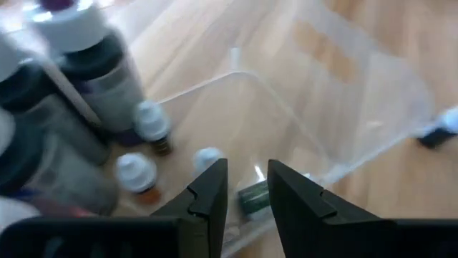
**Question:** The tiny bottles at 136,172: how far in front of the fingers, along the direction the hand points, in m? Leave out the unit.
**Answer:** 0.011

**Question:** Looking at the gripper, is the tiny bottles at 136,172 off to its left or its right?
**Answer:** left

